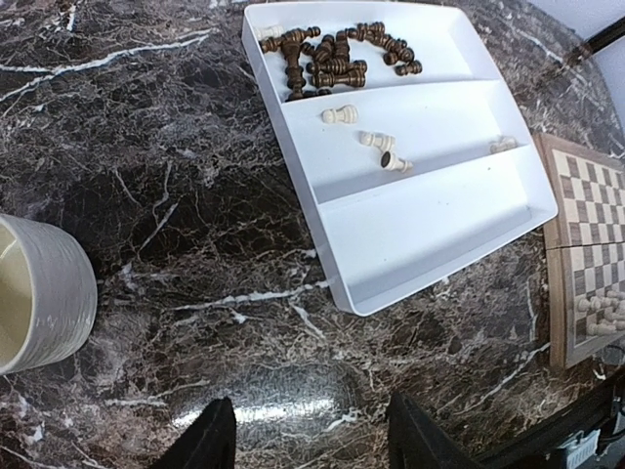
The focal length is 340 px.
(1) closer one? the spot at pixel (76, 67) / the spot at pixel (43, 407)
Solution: the spot at pixel (43, 407)
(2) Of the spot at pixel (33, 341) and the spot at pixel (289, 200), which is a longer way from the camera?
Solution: the spot at pixel (289, 200)
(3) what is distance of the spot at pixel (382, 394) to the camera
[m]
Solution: approx. 0.250 m
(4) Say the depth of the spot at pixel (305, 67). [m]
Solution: approx. 0.273 m
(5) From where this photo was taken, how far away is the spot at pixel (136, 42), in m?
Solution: approx. 0.243 m
